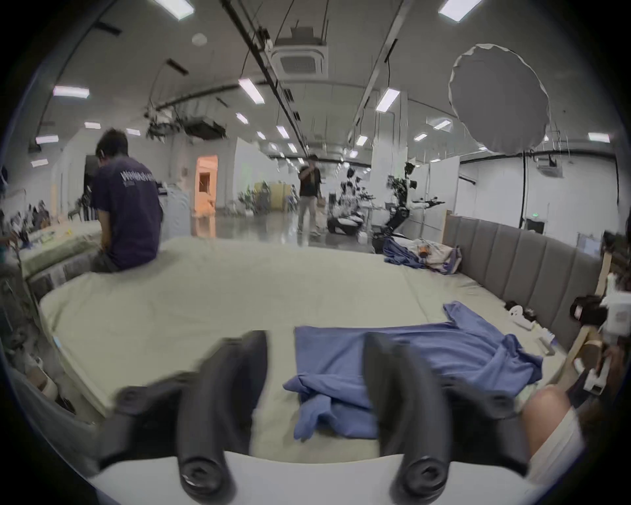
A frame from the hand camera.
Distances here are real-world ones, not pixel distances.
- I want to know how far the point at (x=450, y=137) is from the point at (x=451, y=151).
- about 657 mm
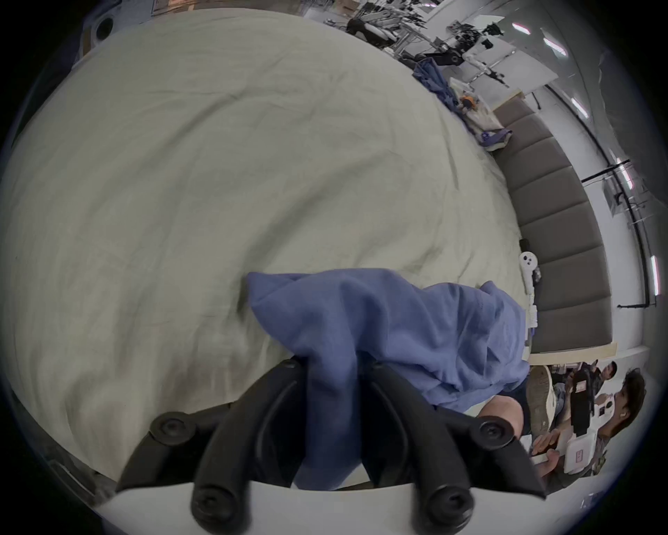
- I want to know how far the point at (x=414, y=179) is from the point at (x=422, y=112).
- about 280 mm
